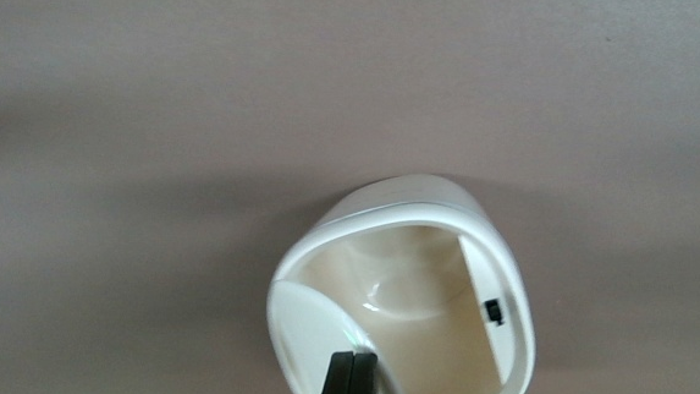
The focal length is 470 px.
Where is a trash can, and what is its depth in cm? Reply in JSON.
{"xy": [420, 315], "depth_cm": 34.8}
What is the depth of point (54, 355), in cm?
40.9
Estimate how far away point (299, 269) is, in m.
0.23
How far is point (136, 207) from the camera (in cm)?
36.9
